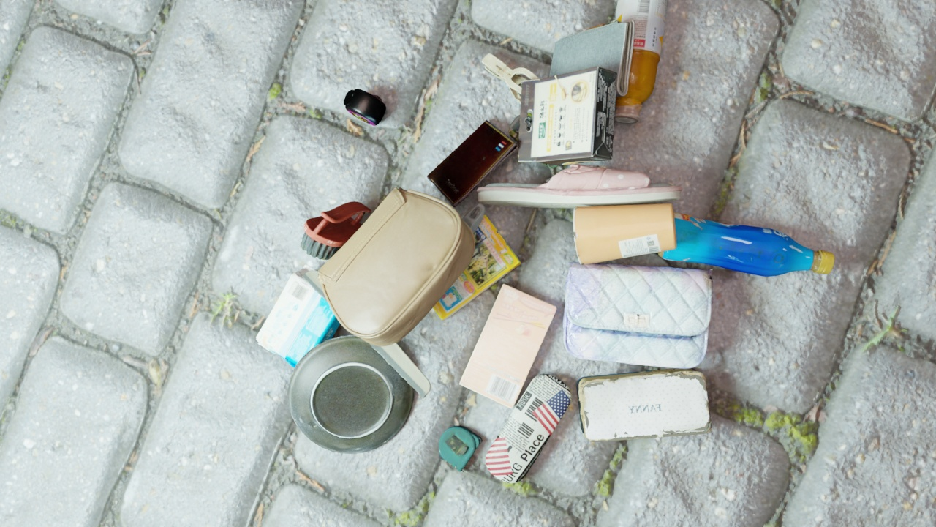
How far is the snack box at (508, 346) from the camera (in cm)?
95.0
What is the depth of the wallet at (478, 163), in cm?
94.8
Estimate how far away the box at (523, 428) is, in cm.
93.8
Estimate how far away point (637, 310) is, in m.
0.868
